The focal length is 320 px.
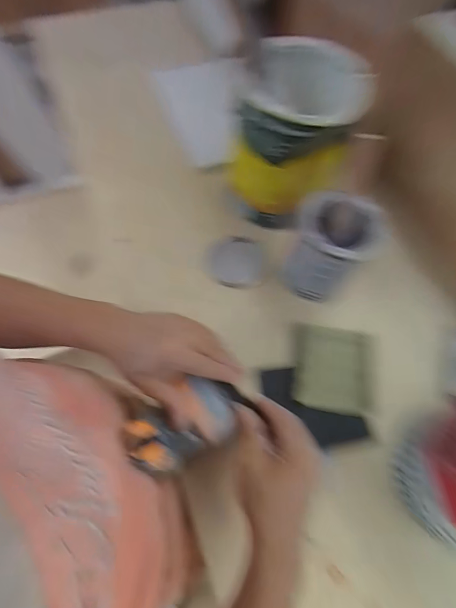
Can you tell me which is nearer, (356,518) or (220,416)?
(220,416)

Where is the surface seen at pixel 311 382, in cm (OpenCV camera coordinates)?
(11.3, 10.6, 43.8)

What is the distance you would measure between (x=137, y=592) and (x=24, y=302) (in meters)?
0.275

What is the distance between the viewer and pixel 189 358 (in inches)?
12.39

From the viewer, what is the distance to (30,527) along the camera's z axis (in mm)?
167

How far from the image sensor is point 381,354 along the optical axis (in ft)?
1.570

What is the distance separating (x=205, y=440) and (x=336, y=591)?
0.744ft

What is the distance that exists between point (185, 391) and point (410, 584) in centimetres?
34.0

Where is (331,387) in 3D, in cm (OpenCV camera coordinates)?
(14.0, 11.4, 43.9)

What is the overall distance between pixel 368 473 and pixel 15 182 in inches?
76.40

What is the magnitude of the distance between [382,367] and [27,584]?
1.498 ft

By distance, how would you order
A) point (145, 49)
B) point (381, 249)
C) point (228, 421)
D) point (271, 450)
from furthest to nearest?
1. point (145, 49)
2. point (381, 249)
3. point (228, 421)
4. point (271, 450)

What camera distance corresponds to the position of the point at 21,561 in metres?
0.150

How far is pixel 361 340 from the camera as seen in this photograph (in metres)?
0.471

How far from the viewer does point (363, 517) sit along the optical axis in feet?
1.273

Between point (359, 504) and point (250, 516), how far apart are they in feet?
0.644

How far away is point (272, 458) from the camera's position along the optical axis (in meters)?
0.277

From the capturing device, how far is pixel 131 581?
23.9 centimetres

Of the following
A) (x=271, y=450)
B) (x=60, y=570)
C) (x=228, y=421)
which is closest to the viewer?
(x=60, y=570)

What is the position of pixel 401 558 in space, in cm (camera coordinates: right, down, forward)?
(20.1, 29.6, 37.7)

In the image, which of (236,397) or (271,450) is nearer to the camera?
(271,450)

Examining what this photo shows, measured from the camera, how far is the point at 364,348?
0.470 m
